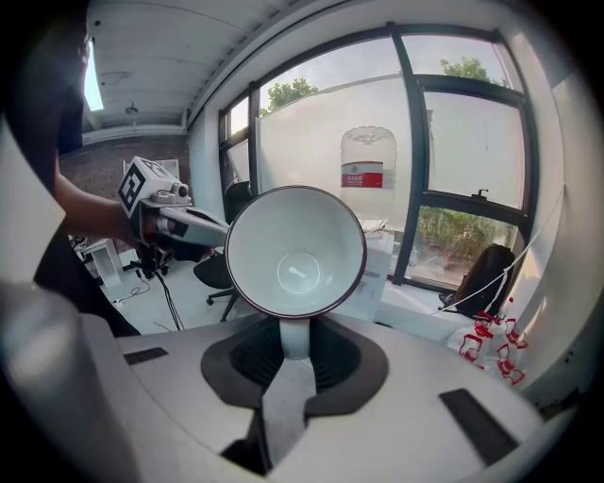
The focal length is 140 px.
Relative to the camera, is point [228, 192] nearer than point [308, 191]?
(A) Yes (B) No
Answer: B
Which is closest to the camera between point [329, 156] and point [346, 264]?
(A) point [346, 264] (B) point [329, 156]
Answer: A
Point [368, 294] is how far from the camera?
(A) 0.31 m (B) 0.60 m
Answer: B
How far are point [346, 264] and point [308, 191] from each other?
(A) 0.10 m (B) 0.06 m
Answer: B
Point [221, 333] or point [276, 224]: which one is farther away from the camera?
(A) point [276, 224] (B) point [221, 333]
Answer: A
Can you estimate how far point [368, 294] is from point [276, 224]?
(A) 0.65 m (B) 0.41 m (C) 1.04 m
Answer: A
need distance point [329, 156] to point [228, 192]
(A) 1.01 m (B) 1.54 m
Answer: A
